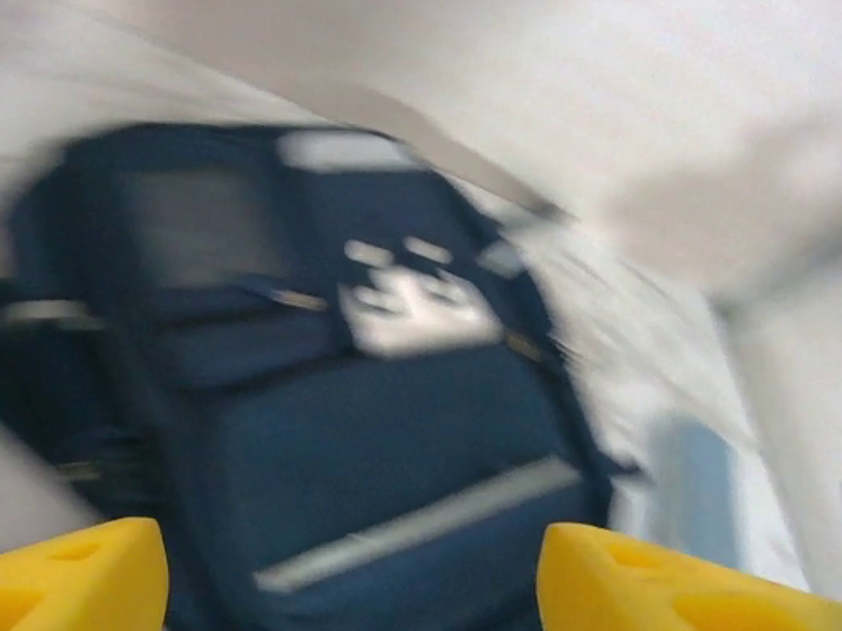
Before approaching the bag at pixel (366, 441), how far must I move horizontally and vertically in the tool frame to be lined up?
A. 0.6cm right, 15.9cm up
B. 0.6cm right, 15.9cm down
B.
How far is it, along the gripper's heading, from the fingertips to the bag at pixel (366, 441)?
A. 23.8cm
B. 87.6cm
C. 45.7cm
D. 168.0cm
A.
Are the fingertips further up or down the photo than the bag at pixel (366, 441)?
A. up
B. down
B.
